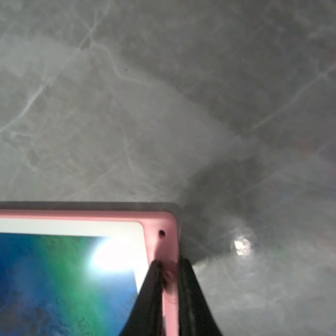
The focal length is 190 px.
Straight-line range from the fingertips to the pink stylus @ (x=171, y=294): 1.4 centimeters.
